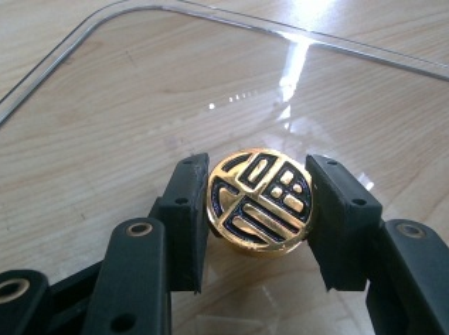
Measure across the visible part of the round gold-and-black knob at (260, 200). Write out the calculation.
Real span: about 3.0 cm
Edge pixels: (207, 197), (312, 203)
Span in pixels = sqrt((312 - 207)^2 + (203 - 197)^2) = 105 px
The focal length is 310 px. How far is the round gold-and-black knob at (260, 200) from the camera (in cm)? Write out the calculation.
Depth = focal length * real span / span in pixels = 310 * 3.0 / 105 = 8.9 cm
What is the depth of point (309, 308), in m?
0.104
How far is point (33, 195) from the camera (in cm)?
12.1
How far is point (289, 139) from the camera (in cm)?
14.1
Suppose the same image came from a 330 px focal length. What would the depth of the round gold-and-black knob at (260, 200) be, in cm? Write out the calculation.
Depth = focal length * real span / span in pixels = 330 * 3.0 / 105 = 9.4 cm
